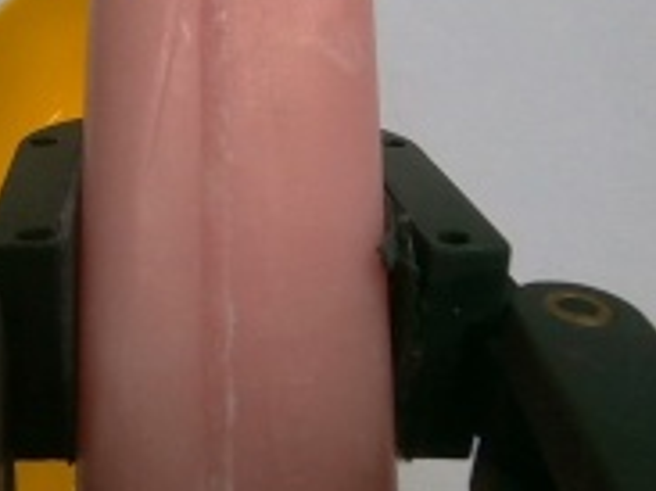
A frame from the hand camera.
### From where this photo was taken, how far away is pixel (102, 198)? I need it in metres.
0.081 m

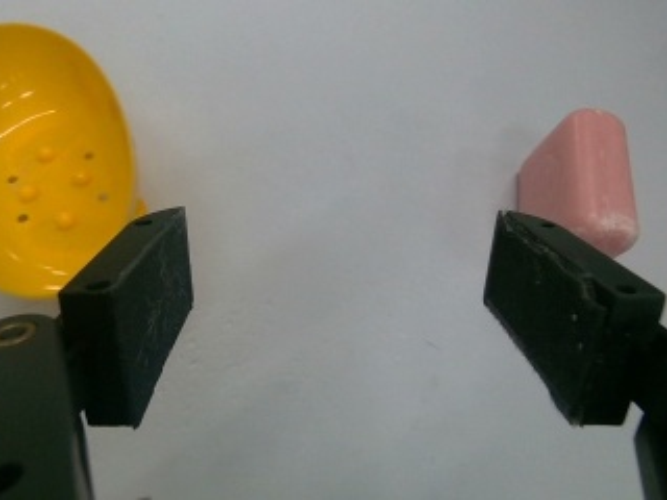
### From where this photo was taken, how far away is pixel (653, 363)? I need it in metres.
0.075 m

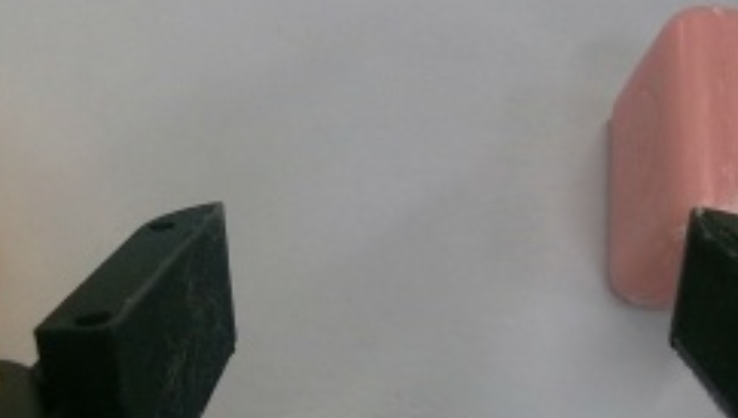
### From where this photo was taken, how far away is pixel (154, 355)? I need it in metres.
0.081 m

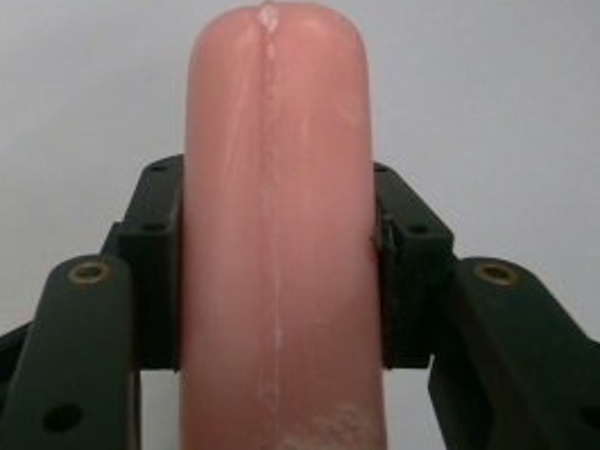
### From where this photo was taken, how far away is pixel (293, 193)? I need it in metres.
0.081 m

